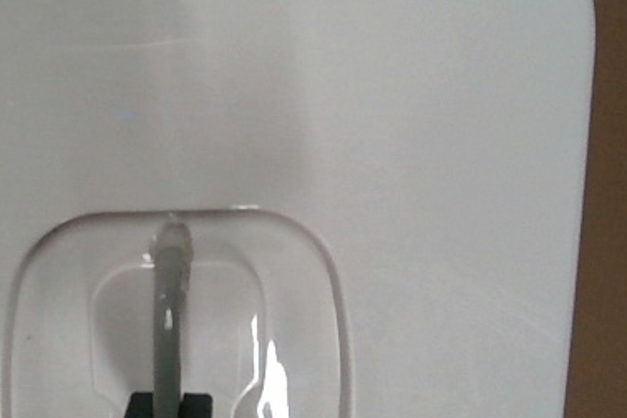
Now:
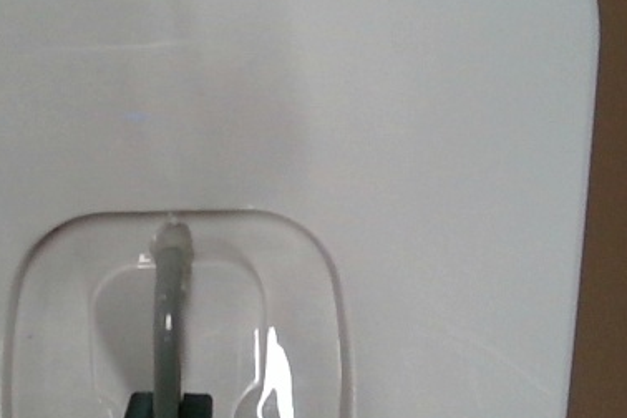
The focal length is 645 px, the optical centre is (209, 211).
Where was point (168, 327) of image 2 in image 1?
moved
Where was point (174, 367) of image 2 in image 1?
moved
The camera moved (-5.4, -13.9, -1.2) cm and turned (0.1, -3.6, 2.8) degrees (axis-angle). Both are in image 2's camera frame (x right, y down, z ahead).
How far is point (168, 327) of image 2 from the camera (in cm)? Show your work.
In image 1: it moved, so can't triangulate
Estimated depth ≈ 15.8 cm
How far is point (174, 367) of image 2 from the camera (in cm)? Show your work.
In image 1: it moved, so can't triangulate
Estimated depth ≈ 15.3 cm
